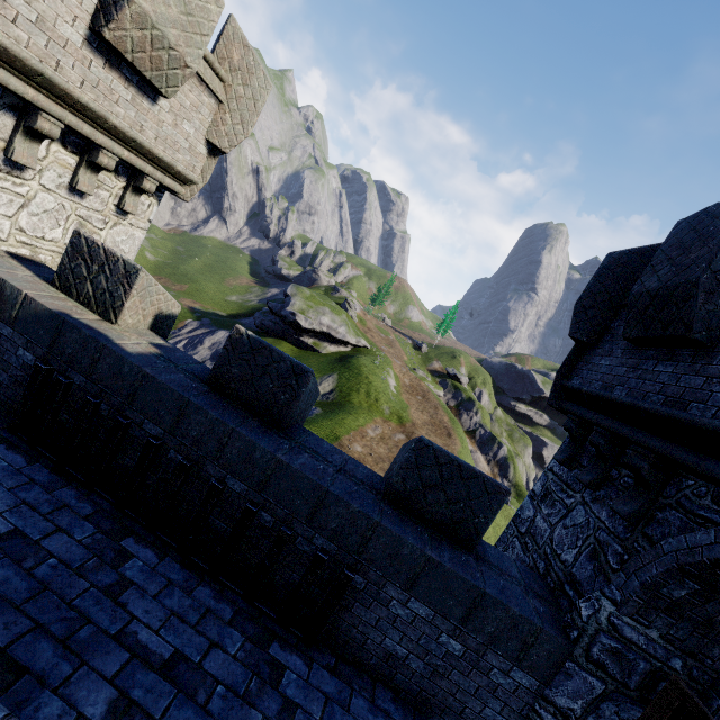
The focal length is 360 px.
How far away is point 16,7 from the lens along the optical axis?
432 centimetres

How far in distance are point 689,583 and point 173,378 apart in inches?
243

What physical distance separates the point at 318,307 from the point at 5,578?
151 ft

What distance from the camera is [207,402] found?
4.72 m

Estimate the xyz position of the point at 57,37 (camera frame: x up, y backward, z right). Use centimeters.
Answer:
(429, -479, -402)

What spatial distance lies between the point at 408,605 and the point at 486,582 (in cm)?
95

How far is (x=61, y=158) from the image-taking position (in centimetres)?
599

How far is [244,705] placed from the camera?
3371 mm

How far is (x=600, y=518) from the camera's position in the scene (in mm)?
4840

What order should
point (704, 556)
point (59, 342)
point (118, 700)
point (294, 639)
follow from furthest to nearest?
point (59, 342) → point (294, 639) → point (704, 556) → point (118, 700)

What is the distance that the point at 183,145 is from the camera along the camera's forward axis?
7355 millimetres

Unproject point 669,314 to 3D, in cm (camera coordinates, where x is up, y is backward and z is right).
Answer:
(55, -434, 374)

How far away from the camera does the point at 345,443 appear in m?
30.6

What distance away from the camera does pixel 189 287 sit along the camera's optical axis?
62938 mm

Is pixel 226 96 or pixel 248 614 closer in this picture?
pixel 248 614

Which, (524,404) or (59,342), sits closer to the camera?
(59,342)

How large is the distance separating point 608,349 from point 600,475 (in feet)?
7.23

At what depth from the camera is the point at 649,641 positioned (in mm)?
3756

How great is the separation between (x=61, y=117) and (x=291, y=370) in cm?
513

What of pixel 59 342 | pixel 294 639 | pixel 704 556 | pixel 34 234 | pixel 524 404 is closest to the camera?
pixel 704 556

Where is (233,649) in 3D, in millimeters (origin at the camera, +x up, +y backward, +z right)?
(-3032, -3768, -1325)

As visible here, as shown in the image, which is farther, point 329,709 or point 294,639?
point 294,639

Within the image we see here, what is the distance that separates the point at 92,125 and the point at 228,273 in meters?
72.2
